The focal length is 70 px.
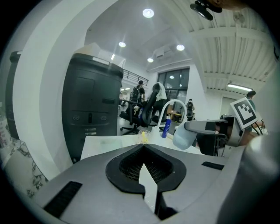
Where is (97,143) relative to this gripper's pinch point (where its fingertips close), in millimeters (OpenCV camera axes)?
(-245, 116, 182)

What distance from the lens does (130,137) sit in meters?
0.446

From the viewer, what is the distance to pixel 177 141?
0.160 meters

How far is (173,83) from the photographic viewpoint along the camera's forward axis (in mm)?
5049

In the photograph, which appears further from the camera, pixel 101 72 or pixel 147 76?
pixel 147 76

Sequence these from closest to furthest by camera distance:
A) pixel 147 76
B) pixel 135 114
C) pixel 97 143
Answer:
pixel 97 143 → pixel 135 114 → pixel 147 76

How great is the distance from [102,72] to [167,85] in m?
6.073

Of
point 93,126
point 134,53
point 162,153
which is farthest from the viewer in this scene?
point 134,53

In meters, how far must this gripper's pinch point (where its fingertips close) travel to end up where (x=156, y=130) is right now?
0.371

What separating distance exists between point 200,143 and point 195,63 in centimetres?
249.5

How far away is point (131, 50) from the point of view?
13.527ft

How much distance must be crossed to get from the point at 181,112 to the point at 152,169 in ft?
16.625

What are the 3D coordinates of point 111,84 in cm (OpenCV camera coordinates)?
(-27.5, -24.2, 53.5)

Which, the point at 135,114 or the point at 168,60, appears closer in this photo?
the point at 135,114

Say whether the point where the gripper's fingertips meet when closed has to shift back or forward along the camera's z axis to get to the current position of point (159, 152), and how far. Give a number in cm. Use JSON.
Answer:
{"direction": "back", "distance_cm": 3.5}

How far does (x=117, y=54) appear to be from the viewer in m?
4.408

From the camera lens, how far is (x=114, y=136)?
39.6 cm

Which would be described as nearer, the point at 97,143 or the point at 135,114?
the point at 97,143

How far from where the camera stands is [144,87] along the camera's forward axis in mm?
6896

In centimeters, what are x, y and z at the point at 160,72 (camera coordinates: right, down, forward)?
(179.5, -397.0, 607.9)

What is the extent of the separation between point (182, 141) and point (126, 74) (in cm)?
658.7

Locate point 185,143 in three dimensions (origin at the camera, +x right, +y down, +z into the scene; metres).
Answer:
(0.113, 0.083, 0.146)

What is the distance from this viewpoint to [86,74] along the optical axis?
0.378m

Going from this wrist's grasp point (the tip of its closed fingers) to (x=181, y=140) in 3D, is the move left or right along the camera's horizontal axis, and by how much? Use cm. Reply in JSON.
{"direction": "right", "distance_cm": 9.6}

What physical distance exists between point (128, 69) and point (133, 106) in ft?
18.735

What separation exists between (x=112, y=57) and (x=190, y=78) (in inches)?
248.27

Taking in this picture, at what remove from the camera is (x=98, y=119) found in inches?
20.19
